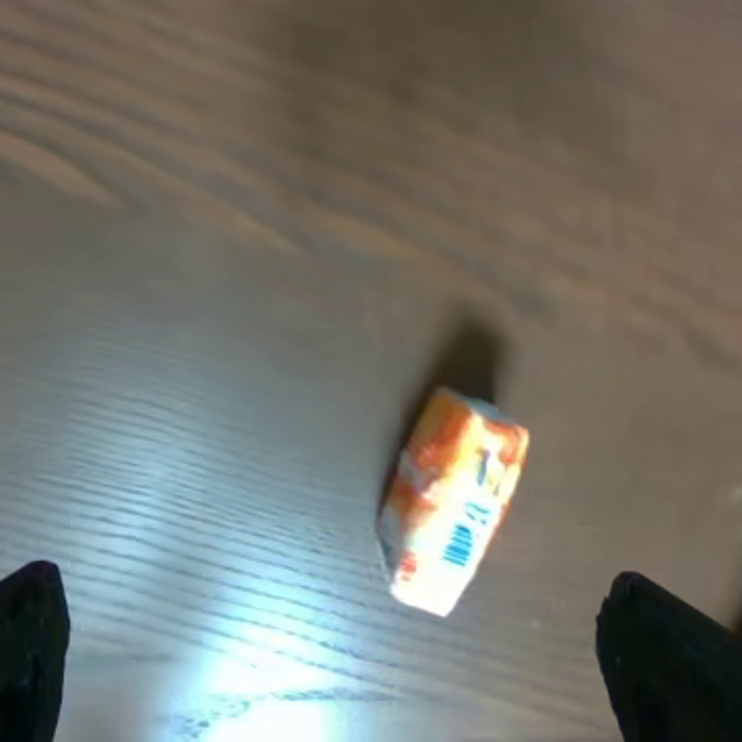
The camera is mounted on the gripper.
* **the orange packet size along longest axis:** 76 mm
